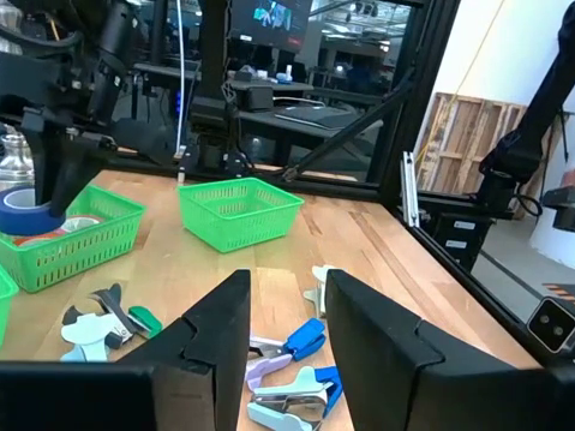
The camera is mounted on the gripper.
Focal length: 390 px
If this photo were rotated a quarter turn clockwise, which part would the blue tape roll end up in, bottom or top?
Answer:
top
If the wrist camera were remounted upside down, on which side of the blue tape roll would the gripper show up in its photos, right or left?
Answer:
left
Cropping away the lower part of the picture bit by bit, which of the blue tape roll or the claw-shaped stapler remover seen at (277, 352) is the last to remain?
Answer:
the blue tape roll
